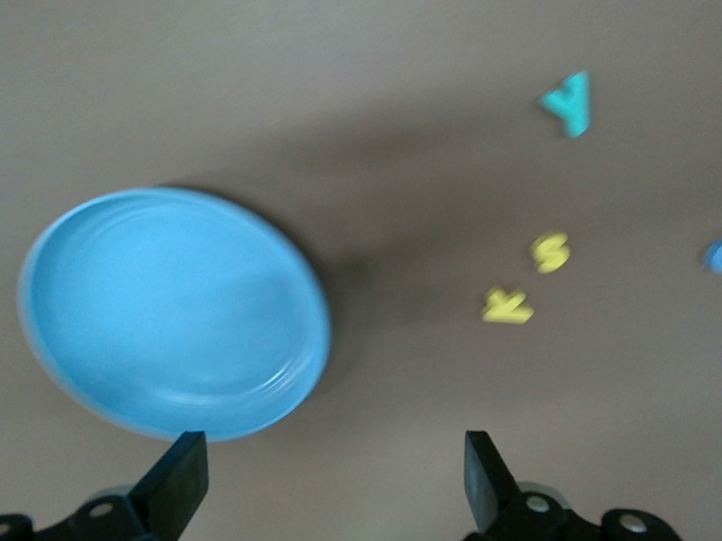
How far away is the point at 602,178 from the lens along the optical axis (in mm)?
287

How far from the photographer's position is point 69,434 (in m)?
0.363

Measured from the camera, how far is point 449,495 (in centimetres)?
41.1

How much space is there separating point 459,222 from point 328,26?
0.472ft

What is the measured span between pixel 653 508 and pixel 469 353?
0.279 meters

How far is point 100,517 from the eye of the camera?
0.100 meters

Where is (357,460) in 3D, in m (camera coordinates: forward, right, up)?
(0.387, -0.007, -0.164)

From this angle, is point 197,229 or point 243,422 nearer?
point 197,229

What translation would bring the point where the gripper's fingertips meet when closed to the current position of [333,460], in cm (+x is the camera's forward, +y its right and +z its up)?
(22.2, -1.7, -10.2)

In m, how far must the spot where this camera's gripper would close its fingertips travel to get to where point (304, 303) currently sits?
0.148

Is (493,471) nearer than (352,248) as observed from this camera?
Yes

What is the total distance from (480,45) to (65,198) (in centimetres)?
27.4

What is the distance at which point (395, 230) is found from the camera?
29.6 cm

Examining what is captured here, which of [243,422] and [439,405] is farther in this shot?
[439,405]

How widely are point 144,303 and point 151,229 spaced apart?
58mm

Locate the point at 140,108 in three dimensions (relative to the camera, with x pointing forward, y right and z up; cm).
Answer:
(25.8, -13.3, 9.9)

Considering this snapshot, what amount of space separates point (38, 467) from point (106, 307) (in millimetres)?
191

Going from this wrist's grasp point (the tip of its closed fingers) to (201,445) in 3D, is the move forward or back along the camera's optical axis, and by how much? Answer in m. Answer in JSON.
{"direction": "back", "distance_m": 0.019}

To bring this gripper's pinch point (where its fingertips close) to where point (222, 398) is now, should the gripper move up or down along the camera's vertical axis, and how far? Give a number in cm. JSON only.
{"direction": "down", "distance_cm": 3.5}

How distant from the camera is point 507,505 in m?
0.109

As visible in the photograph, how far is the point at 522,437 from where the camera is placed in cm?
38.3

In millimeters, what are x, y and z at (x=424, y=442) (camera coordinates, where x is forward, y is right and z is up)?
(381, 53, -146)

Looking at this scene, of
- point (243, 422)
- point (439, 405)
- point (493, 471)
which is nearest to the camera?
point (493, 471)

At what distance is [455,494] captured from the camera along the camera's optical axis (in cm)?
41.1

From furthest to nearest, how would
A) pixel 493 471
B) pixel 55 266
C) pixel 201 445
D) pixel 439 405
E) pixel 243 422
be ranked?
pixel 439 405
pixel 243 422
pixel 55 266
pixel 201 445
pixel 493 471

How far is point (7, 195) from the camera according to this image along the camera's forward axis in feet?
0.909

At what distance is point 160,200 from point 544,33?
24.6cm
